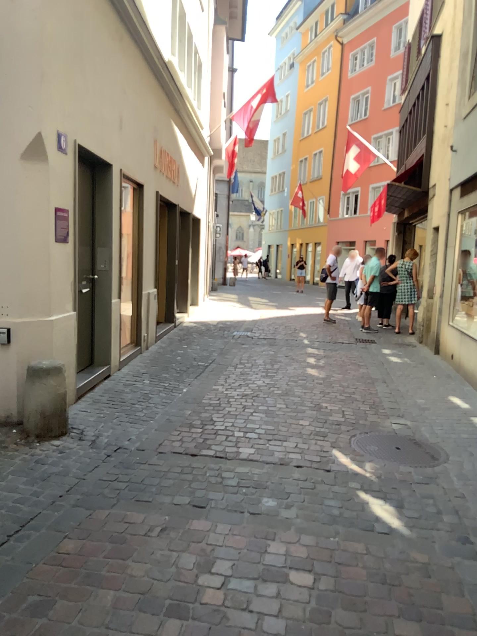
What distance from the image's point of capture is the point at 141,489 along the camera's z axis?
3.16m

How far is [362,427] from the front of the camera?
181 inches

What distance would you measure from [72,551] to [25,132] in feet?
9.90

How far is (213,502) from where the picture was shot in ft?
9.92

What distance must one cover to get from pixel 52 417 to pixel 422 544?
268 cm

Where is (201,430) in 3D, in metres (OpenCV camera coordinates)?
(-0.31, 0.91, 4.24)

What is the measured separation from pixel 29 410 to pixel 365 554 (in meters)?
2.58

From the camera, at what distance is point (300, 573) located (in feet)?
7.72

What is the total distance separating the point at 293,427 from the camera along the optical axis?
4434mm

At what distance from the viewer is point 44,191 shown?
4.11 m

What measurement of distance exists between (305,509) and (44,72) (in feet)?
11.7

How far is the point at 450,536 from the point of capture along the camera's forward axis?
2.81m

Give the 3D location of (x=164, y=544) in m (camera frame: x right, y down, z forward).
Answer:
(-0.36, 1.10, 2.54)

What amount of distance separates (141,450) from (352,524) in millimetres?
1628

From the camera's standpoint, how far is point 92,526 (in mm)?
2695

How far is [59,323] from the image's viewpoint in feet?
14.3

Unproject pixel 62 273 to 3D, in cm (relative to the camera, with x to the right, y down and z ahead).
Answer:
(-148, -36, 439)
